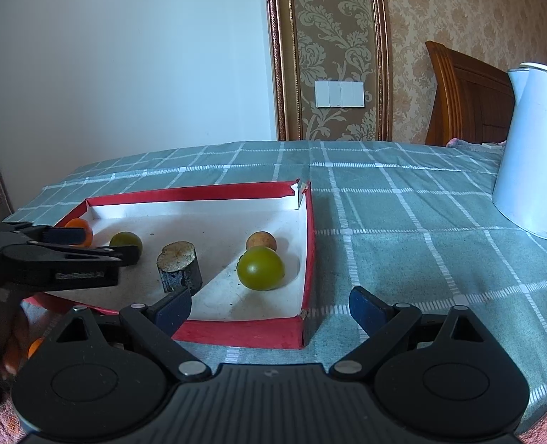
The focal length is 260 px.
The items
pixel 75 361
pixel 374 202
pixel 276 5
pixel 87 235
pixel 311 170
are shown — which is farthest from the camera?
pixel 276 5

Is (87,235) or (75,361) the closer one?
(75,361)

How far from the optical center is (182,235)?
27.8cm

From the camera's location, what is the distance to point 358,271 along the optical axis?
21.7 cm

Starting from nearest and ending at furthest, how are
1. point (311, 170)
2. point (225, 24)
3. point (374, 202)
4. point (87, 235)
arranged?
point (87, 235)
point (374, 202)
point (311, 170)
point (225, 24)

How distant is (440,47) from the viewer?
720 millimetres

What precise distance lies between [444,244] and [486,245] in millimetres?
61

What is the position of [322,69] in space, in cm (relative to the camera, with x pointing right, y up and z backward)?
(15.3, 47.6, -71.9)

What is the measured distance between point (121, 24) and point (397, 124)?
42.36 inches

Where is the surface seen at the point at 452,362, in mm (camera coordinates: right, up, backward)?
(46, -36, -50)

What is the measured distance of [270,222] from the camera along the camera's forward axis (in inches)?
11.30

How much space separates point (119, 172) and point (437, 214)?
0.584 metres

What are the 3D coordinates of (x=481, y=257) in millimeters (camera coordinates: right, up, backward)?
(215, -36, -209)

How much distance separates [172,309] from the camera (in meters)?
0.102

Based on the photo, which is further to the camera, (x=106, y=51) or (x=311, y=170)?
(x=106, y=51)

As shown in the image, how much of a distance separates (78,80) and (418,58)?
1.271 metres

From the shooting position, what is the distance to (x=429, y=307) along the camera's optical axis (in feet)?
0.567

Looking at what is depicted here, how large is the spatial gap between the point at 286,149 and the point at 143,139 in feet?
1.862

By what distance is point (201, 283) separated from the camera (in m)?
0.212

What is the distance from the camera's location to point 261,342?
0.152 meters

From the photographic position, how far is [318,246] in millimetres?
252

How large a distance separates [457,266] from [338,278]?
0.122 metres

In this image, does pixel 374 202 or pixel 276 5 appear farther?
pixel 276 5
